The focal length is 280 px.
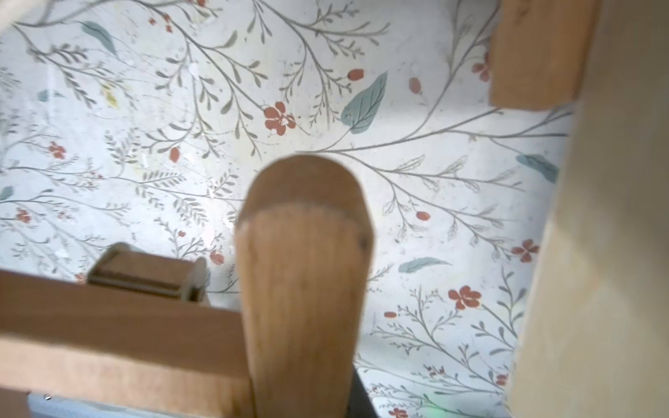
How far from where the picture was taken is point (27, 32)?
6.32 inches

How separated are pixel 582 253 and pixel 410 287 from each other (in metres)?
0.105

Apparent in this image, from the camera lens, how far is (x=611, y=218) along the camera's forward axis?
0.330ft

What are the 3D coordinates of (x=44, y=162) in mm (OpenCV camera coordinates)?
(-232, -35, 200)

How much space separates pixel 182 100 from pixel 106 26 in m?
0.059

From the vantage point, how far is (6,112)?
186mm

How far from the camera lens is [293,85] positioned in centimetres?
15.8

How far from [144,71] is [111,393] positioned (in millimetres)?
173

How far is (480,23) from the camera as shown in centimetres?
13.8

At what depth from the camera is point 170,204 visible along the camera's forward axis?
0.661ft

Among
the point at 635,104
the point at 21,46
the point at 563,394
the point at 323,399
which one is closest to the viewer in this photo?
the point at 323,399

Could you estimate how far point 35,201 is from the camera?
21.7 cm

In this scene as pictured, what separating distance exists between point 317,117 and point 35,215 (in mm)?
269

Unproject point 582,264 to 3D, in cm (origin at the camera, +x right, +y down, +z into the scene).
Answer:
(8.7, 1.8, 11.2)

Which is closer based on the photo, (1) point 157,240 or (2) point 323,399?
(2) point 323,399

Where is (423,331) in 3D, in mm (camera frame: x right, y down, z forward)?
(64, 84, 218)

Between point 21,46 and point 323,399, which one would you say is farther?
point 21,46

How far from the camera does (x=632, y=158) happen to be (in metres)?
0.092

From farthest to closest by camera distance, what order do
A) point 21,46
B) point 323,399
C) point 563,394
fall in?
point 21,46, point 563,394, point 323,399

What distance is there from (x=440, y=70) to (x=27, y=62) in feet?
0.870

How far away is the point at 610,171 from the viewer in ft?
0.322

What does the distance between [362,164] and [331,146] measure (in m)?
0.021

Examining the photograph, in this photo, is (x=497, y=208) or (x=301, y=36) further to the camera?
(x=497, y=208)
